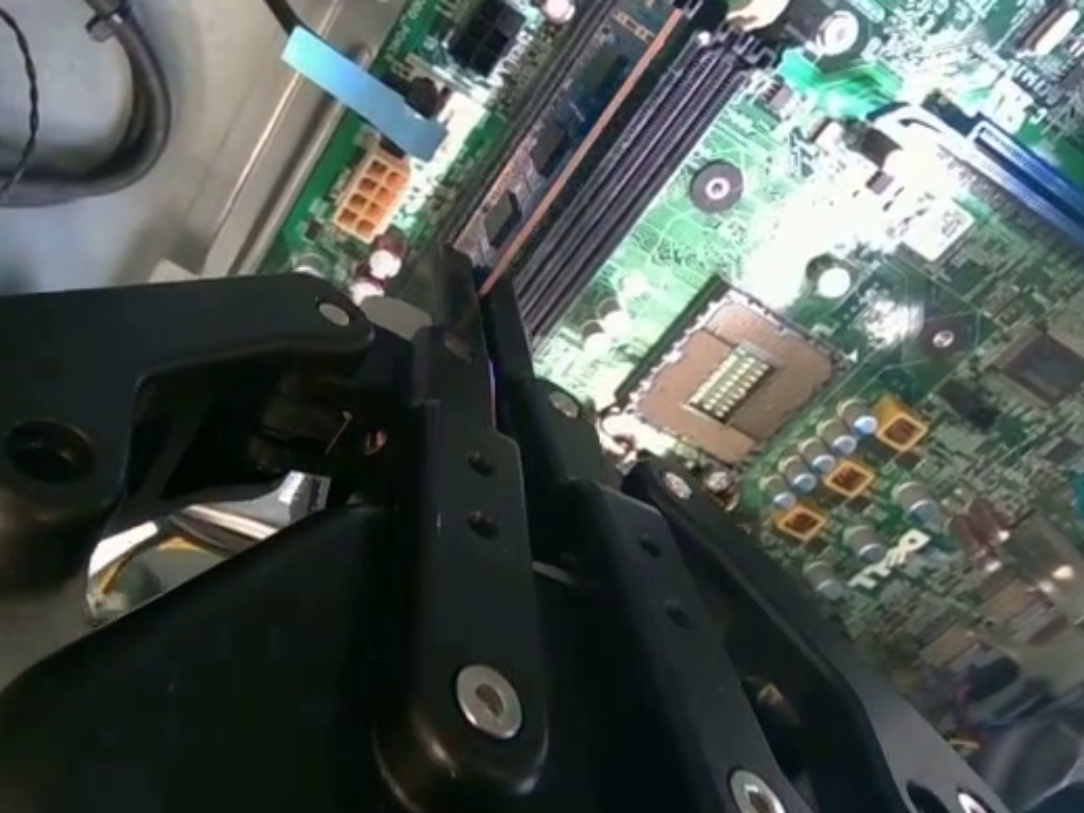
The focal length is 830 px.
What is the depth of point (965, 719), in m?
0.23
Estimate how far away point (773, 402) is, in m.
0.21
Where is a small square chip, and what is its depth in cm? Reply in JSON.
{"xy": [1043, 362], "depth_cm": 20.6}
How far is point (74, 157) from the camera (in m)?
0.20
